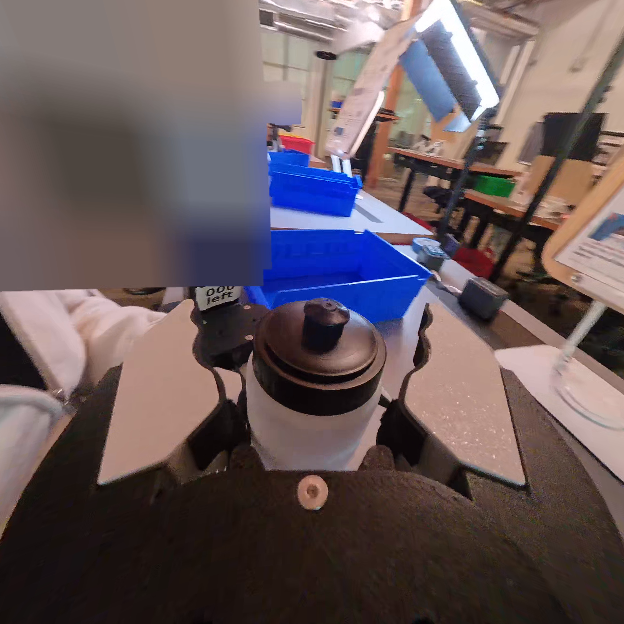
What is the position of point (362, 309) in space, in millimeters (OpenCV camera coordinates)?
(85, -5, 441)

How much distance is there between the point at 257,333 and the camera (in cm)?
12.6

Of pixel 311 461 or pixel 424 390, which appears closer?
pixel 424 390

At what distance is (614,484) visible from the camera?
0.981 ft

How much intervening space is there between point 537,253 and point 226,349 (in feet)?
8.50

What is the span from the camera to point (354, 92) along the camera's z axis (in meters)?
1.08

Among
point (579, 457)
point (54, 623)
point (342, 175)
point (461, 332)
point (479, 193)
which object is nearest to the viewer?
point (54, 623)

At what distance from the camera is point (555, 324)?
6.247 ft

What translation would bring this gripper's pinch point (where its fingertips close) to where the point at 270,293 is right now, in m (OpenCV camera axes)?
(-0.080, -0.029, 0.372)

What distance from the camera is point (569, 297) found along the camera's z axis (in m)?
2.04

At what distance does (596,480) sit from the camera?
0.985 feet

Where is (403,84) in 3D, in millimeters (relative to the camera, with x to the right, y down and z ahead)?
(1706, -4225, 4866)

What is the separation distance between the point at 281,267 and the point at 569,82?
580.3 cm

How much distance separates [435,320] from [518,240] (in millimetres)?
1705

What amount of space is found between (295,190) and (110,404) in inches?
34.52

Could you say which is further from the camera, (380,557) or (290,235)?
(290,235)

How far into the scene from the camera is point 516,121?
172.00 inches

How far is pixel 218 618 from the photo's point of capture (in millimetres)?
37

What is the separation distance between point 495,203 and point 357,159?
3.08m

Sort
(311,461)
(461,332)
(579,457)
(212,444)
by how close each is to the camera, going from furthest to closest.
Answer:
(579,457) > (311,461) > (461,332) > (212,444)

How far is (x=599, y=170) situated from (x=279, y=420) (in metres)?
2.88

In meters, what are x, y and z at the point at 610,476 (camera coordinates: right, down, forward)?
(0.350, 0.193, 0.307)

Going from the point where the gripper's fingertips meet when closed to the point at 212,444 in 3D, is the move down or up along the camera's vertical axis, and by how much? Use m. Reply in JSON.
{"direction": "down", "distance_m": 0.043}

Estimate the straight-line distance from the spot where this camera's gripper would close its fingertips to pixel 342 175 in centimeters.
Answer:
98.8

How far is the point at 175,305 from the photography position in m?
0.43

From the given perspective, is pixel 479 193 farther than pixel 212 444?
Yes

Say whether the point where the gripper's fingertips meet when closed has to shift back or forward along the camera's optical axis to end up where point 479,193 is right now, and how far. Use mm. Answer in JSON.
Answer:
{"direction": "forward", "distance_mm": 1855}
